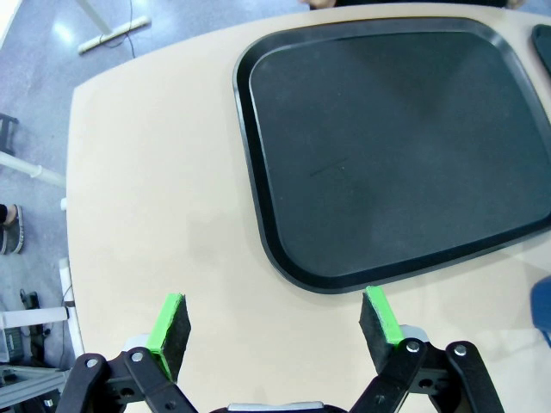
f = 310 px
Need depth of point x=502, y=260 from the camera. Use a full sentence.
In this image, the depth of point x=502, y=260 is roughly 242 mm.
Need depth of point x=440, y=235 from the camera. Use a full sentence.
In this image, the depth of point x=440, y=235 is roughly 250 mm.
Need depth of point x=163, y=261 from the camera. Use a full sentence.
In this image, the depth of point x=163, y=261 is roughly 274 mm.
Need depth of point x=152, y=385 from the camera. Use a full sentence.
In this image, the depth of point x=152, y=385 is roughly 75 mm.
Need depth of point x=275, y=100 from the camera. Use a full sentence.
In this image, the depth of point x=275, y=100 is roughly 288 mm.
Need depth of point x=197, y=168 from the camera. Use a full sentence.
In this image, the depth of point x=197, y=168 is roughly 287 mm.
